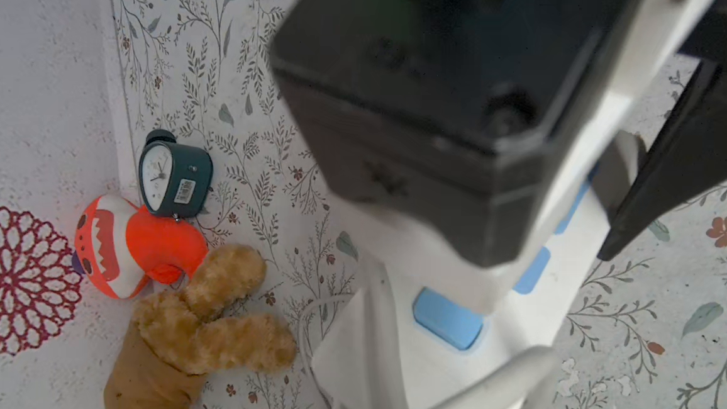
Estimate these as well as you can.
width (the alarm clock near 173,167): 9.8cm.
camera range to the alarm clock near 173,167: 50.5cm.
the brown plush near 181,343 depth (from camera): 47.5cm.
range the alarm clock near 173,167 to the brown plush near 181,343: 19.4cm.
